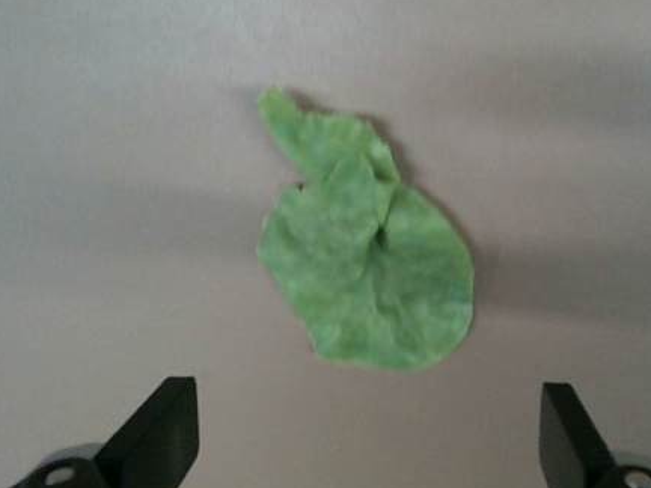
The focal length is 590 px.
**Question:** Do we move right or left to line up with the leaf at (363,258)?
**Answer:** left

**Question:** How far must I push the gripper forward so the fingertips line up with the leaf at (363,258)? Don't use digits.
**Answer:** one hundred twenty-three millimetres

